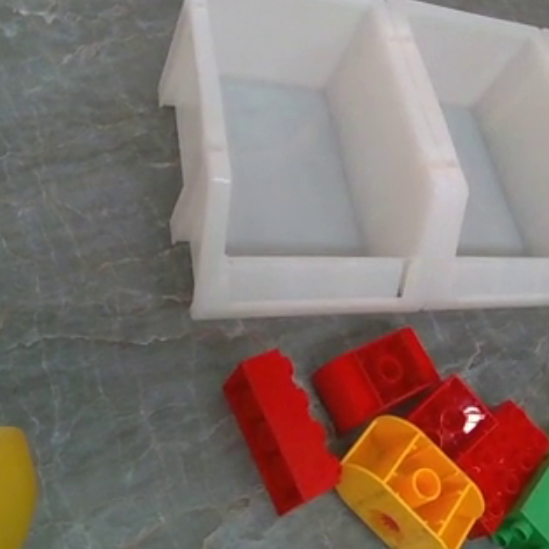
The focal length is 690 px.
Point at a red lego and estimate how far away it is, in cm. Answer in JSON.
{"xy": [284, 437], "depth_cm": 28.7}
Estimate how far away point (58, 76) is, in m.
0.379
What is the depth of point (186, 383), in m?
0.314
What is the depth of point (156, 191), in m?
0.364
